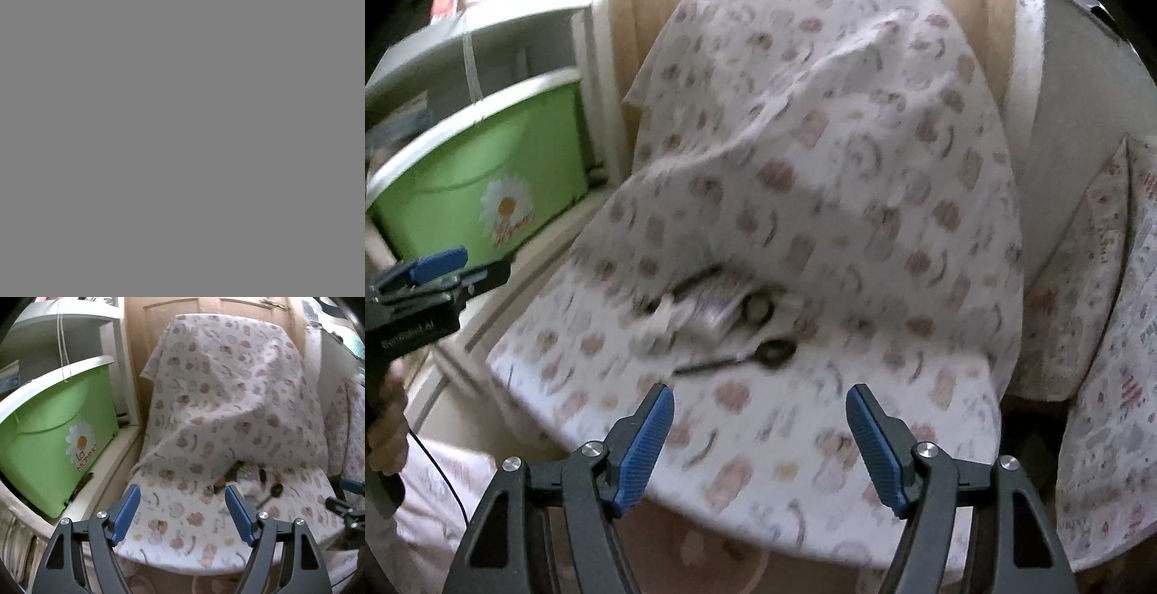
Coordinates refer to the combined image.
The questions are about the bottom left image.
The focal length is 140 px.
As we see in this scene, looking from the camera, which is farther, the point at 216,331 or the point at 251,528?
the point at 216,331

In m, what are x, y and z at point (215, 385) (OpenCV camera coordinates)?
(0.086, -0.164, 0.324)

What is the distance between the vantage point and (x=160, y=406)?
0.43 metres

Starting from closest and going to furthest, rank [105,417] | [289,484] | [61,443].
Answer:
[61,443] → [289,484] → [105,417]

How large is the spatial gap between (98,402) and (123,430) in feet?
0.56

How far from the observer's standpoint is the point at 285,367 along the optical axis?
261 mm

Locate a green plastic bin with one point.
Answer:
[57, 438]

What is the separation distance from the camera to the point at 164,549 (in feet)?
0.65

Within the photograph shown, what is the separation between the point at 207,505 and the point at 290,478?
9.50 inches

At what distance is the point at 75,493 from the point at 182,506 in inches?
10.53

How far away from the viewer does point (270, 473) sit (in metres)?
0.31

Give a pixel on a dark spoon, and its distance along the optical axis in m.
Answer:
(274, 491), 0.257 m

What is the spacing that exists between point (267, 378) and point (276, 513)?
30.4 cm

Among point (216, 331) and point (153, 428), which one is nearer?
point (216, 331)

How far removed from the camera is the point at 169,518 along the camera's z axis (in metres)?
0.25

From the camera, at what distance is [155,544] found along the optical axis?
0.21m

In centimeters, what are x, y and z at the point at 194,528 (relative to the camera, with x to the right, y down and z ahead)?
(2.3, 14.6, 22.9)

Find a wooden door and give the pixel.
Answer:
[205, 308]

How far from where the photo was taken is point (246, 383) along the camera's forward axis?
29.2 cm

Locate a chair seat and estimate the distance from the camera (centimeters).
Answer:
(182, 516), 25.2 centimeters

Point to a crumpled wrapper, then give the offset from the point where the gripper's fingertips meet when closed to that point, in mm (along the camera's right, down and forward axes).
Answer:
(249, 474), offset (150, 21, 150)

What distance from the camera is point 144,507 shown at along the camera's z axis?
0.27 metres
